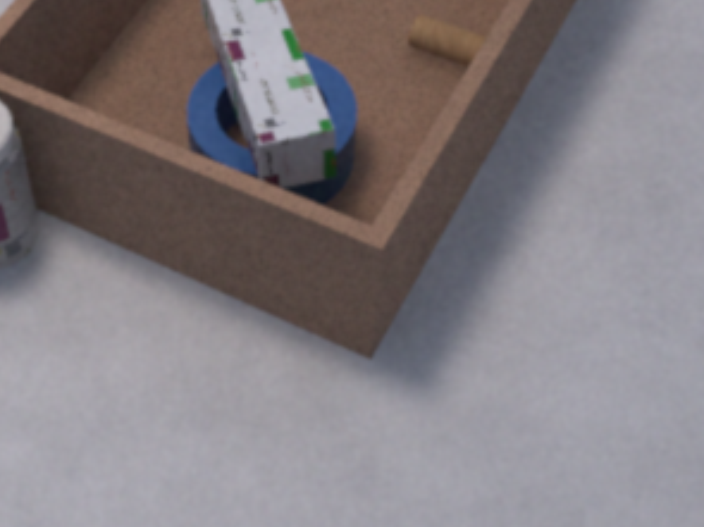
41 cm: is the box at (266, 75) farther than that from the camera? Yes or no?
=> yes
Find the depth of the spot at (347, 115). Give it in centimeters. Leave out the unit.
=> 96.2
Need depth of the spot at (411, 244) from the camera. Give it in centimeters. Leave out the unit.
=> 88.8
Is the cylinder at (445, 39) less than 67 cm out from the lens? Yes or no?
=> no
